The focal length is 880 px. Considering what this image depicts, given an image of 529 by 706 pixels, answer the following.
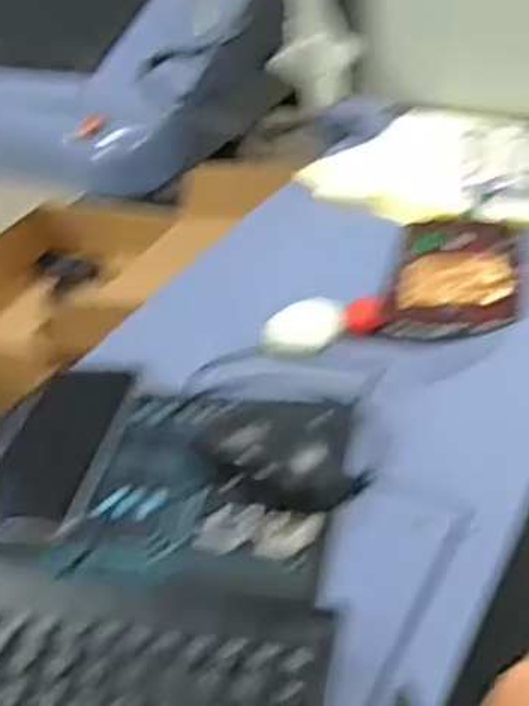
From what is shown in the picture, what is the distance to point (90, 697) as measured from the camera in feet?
1.446

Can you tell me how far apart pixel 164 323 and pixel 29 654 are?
0.319m

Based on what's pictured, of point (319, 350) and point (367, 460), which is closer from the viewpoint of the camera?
point (367, 460)

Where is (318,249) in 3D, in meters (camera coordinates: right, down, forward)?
(0.050, -0.097, 0.813)

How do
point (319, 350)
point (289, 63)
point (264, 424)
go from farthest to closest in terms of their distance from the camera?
point (289, 63) > point (319, 350) > point (264, 424)

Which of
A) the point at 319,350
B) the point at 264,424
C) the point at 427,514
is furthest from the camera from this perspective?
the point at 319,350

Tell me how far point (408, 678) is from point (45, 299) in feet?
3.287

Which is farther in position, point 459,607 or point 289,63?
point 289,63

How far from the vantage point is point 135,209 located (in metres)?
1.479

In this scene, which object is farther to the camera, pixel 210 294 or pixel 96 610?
pixel 210 294

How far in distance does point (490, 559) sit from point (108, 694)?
0.211m

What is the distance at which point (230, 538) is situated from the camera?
0.542 metres

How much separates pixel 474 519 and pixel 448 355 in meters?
0.174

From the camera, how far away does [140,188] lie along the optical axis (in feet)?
5.466

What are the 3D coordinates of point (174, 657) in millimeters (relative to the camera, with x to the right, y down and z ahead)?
(-41, 141, 448)

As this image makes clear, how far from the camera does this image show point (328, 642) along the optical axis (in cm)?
44.8

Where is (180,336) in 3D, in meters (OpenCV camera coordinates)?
(-0.066, -0.015, 0.709)

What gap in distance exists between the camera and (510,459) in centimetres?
55.9

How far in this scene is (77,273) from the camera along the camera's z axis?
142.5 centimetres

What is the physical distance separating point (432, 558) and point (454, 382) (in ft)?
0.523

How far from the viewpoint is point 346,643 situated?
1.560ft

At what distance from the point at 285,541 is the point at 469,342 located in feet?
0.787

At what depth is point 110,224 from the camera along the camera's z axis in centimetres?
147.7
